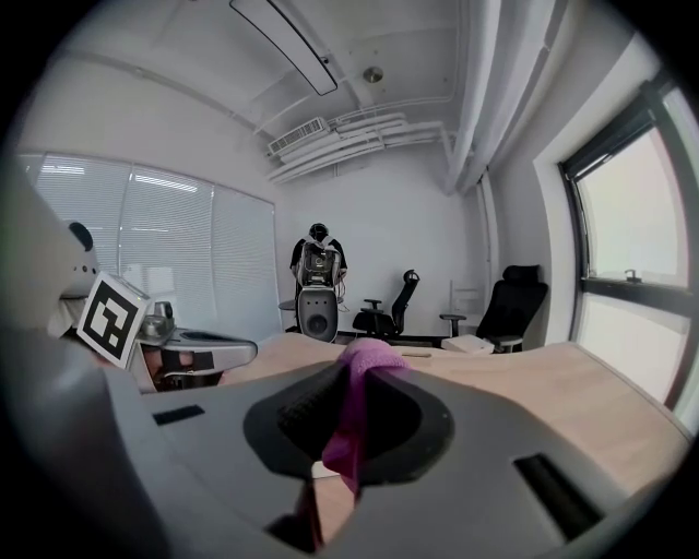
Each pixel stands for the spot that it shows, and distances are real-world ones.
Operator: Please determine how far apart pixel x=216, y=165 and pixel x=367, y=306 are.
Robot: approx 3.02 m
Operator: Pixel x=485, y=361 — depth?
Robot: Maybe 0.43 m.
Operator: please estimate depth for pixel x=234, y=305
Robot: 2.04 m or so.
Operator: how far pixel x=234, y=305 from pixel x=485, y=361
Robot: 2.65 m
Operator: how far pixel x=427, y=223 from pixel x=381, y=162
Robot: They're about 1.20 m apart.
